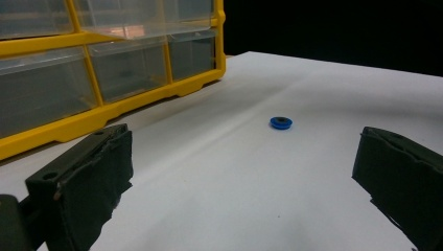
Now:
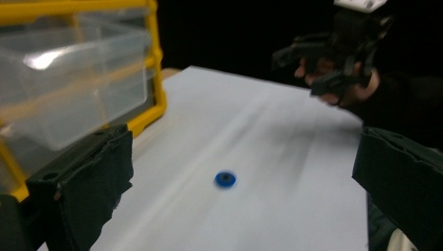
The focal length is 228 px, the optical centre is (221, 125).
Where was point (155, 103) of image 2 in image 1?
[215, 66]
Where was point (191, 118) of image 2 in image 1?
[248, 83]
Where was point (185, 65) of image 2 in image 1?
[244, 51]
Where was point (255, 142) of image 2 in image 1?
[314, 101]
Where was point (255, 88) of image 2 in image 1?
[316, 65]
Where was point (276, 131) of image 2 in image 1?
[338, 95]
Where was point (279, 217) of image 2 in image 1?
[340, 155]
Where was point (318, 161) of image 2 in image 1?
[390, 119]
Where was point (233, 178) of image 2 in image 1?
[289, 121]
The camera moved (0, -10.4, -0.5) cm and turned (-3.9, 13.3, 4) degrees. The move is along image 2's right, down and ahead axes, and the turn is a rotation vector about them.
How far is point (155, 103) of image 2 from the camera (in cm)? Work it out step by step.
Match in image 1: (215, 66)
Lens distortion: small
With the camera's turn undone = (215, 66) rotated by (3.9, -13.3, -4) degrees = (155, 49)
Disparity in y = 49 - 103 = -54 px
Pixels from centre = 49 - 125 = -76 px
Depth = (focal length * move down - pixels from centre * move ahead) / disparity = (228 * (-10.4) - (-76) * (-0.5)) / (-54) = (-2371.2 - 38) / (-54) = -2409.2 / (-54) = 44.6 cm
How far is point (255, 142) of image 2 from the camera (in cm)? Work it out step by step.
Match in image 1: (314, 101)
Lens distortion: small
With the camera's turn undone = (314, 101) rotated by (3.9, -13.3, -4) degrees = (255, 83)
Disparity in y = 83 - 142 = -59 px
Pixels from centre = 83 - 125 = -42 px
Depth = (focal length * move down - pixels from centre * move ahead) / disparity = (228 * (-10.4) - (-42) * (-0.5)) / (-59) = (-2371.2 - 21) / (-59) = -2392.2 / (-59) = 40.5 cm
